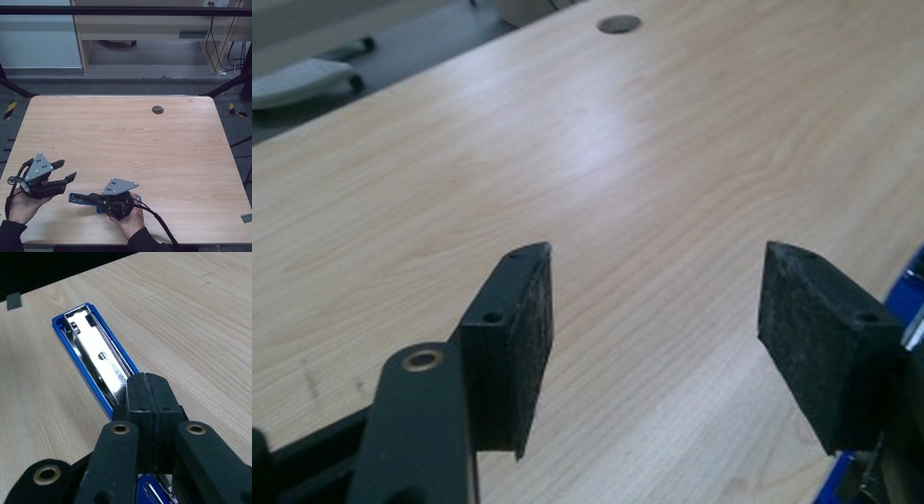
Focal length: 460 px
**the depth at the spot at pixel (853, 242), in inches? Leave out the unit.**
10.4

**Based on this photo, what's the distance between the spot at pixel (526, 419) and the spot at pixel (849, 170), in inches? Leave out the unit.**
12.1

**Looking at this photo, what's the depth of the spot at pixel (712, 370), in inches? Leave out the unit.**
8.8

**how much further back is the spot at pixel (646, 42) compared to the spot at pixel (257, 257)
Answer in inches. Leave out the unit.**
5.5

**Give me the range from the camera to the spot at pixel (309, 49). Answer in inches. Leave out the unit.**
46.7

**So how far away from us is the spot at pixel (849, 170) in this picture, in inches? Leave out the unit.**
12.0

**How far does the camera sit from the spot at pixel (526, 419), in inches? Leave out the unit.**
3.2

